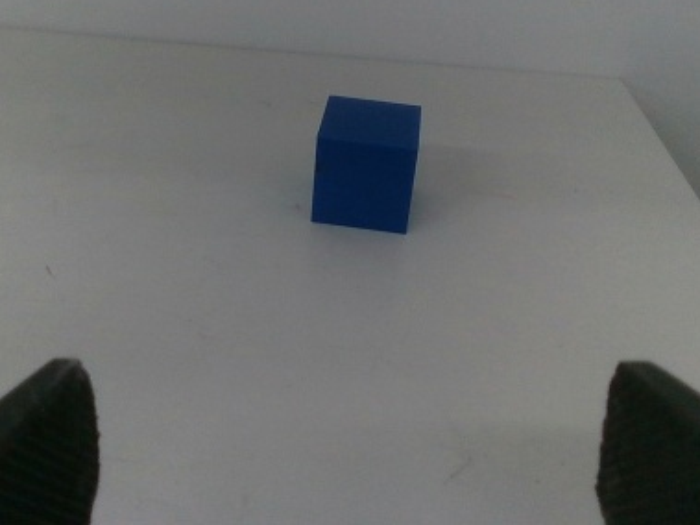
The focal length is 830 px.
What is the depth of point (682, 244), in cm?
44.6
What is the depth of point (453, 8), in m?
0.630
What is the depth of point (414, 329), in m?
0.370
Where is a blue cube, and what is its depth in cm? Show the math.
Pixel: (368, 163)
Edge pixels: (357, 229), (373, 100)
Size in pixels = sqrt((373 - 357)^2 + (229 - 100)^2) = 130 px
True size: about 7.2 cm
Distance = focal length * true size / size in pixels = 830 * 7.2 / 130 = 46.0 cm
